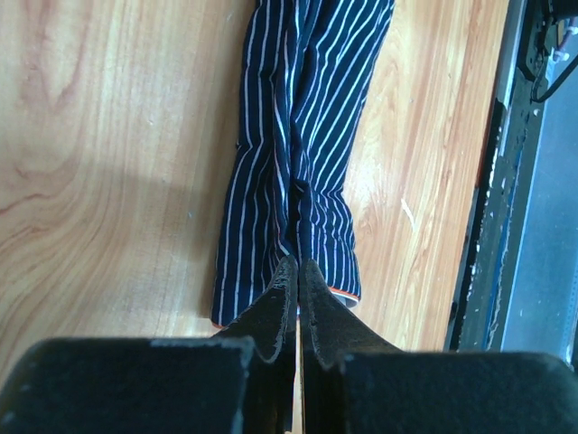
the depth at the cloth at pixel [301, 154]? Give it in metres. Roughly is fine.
0.19 metres

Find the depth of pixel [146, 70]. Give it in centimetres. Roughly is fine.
16 centimetres

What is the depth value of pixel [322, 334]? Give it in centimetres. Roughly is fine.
8 centimetres

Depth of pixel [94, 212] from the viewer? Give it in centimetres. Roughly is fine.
15 centimetres

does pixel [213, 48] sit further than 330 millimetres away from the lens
no

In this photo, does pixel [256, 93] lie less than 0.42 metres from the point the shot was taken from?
yes

